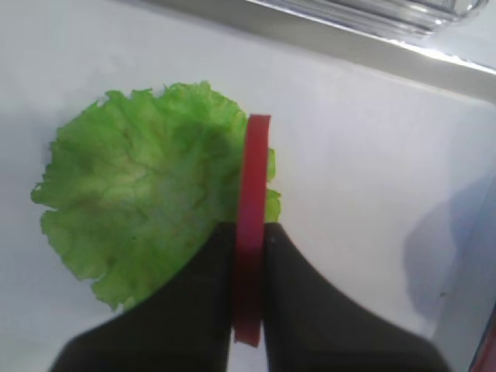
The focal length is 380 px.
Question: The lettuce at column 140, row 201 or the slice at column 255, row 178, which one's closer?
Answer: The slice is in front.

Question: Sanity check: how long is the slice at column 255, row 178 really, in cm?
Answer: Estimated 7.0 centimetres.

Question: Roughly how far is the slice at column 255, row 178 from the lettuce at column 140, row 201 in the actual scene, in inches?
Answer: I'd say 4.3 inches.

